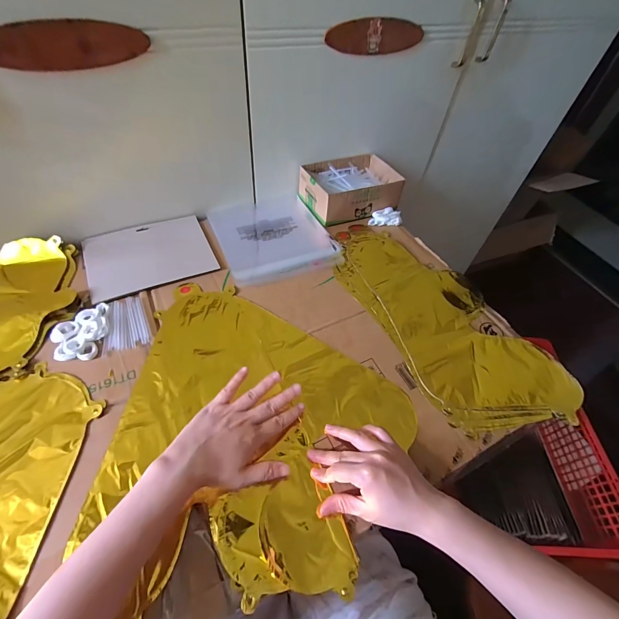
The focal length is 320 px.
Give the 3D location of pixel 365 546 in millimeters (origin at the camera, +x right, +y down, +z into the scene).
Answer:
(88, 369, 504)

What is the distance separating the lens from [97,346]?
448 millimetres

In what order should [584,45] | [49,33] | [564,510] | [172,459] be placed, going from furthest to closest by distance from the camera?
[584,45]
[564,510]
[49,33]
[172,459]

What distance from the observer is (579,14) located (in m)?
0.90

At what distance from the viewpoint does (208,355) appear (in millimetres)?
454

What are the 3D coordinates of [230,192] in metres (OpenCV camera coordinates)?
(-0.177, -0.262, 0.727)

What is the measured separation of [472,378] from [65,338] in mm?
571

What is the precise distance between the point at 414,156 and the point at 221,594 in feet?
3.02

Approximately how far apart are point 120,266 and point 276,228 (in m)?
0.28

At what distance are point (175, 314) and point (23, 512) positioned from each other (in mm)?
271

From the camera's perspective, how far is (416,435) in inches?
16.19

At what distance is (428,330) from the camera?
49.9cm

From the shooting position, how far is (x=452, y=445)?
1.333 ft

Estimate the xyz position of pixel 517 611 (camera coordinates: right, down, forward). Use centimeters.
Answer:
(19.0, 27.5, 29.5)

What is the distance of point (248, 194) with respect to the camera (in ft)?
2.43

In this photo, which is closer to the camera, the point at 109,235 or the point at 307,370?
the point at 307,370

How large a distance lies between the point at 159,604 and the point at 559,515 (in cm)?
67.8

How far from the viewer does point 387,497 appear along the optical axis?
0.32m

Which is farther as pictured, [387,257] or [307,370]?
[387,257]

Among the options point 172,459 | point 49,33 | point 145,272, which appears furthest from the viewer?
point 145,272

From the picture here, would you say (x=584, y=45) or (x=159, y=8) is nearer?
(x=159, y=8)

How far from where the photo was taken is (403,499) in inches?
12.60

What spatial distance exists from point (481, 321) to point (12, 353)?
68.6 centimetres
